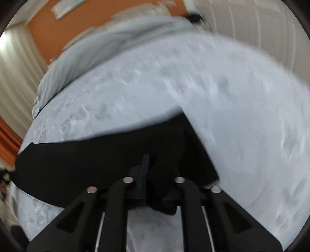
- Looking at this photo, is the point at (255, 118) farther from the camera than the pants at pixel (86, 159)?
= No.
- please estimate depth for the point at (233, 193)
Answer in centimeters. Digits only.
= 9
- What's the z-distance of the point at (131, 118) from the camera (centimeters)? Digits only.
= 22
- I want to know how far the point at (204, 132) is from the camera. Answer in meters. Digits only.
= 0.15
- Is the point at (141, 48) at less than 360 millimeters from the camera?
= No.
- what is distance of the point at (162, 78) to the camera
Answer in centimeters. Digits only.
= 28
